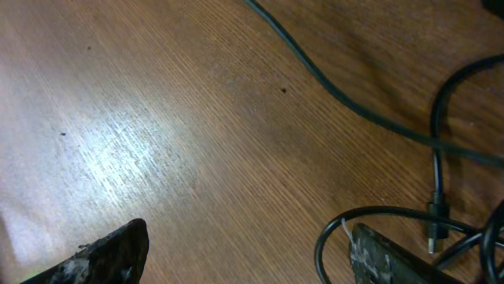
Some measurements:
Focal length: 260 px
the plug at (438, 208) left or right of hand:
right
gripper approach distance the plug at (438, 208):
2.5 centimeters
